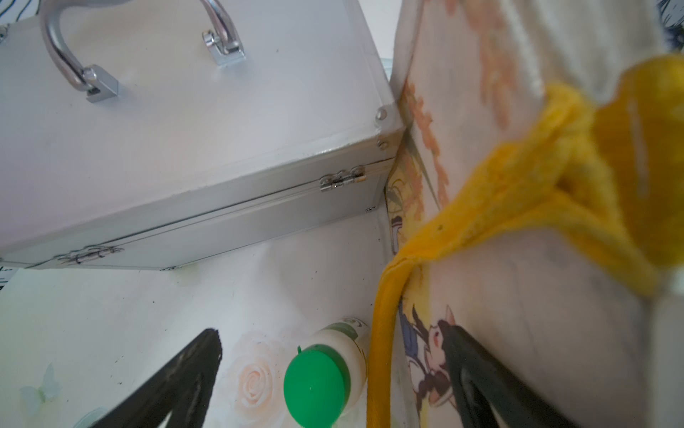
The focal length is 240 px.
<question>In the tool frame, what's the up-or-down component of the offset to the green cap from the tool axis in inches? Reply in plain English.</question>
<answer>Looking through the wrist camera, the vertical separation between the gripper's forward line and the green cap is 2.8 in down.</answer>
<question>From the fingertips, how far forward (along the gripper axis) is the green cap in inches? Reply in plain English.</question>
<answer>Ignoring sideways offset, the green cap is ahead of the fingertips along the approach axis by 0.9 in.</answer>
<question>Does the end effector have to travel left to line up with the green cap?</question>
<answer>Yes</answer>
